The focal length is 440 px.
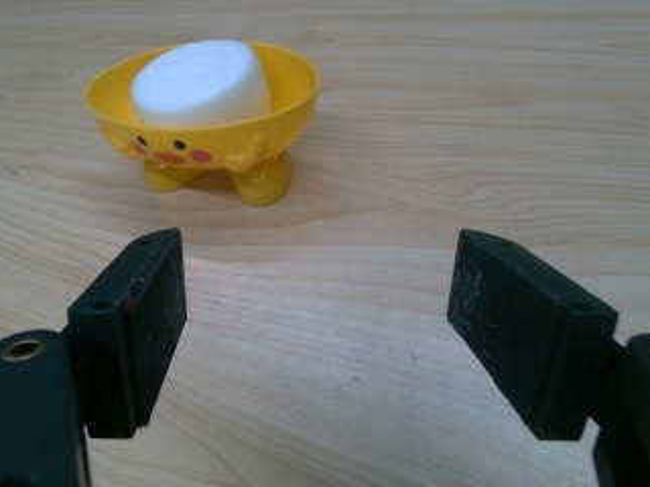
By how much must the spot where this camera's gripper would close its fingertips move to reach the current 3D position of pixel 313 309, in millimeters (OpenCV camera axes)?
(-3, 22, 75)

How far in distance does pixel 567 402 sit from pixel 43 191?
0.951 ft

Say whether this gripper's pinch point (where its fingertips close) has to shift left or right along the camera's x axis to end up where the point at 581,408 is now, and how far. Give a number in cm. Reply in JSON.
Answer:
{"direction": "right", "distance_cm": 4.4}

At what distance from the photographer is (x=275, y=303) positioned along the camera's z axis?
0.629ft

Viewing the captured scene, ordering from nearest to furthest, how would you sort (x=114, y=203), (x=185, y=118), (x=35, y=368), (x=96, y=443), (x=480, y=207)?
(x=35, y=368) → (x=96, y=443) → (x=185, y=118) → (x=480, y=207) → (x=114, y=203)

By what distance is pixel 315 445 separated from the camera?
154 millimetres

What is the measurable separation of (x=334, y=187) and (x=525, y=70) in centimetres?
14.4

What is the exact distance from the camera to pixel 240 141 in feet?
0.619

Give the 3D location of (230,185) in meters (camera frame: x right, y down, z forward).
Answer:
(-0.053, -0.032, 0.242)

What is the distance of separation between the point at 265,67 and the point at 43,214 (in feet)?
0.512

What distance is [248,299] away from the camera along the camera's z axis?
194 millimetres

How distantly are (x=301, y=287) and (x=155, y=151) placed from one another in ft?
0.309

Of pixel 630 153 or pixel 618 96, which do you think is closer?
pixel 630 153

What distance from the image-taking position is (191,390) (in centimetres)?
17.1

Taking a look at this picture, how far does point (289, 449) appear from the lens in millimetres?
154

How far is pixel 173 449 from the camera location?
0.157 meters

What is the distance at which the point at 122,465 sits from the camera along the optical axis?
155mm

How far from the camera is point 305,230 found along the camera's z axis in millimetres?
216

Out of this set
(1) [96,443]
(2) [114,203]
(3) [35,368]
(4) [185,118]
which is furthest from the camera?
(2) [114,203]

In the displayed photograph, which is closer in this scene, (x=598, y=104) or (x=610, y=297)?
(x=610, y=297)

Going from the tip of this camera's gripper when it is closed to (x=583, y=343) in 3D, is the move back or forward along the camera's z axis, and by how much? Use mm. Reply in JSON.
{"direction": "back", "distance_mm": 40}

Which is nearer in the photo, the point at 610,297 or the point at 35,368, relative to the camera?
the point at 35,368

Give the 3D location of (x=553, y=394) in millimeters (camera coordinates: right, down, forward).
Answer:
(37, 25, 75)

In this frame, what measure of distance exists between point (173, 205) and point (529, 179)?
182mm

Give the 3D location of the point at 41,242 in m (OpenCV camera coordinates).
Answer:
(-0.159, -0.001, 0.232)

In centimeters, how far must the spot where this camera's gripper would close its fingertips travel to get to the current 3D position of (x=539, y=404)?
5.6

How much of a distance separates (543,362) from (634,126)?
0.697 ft
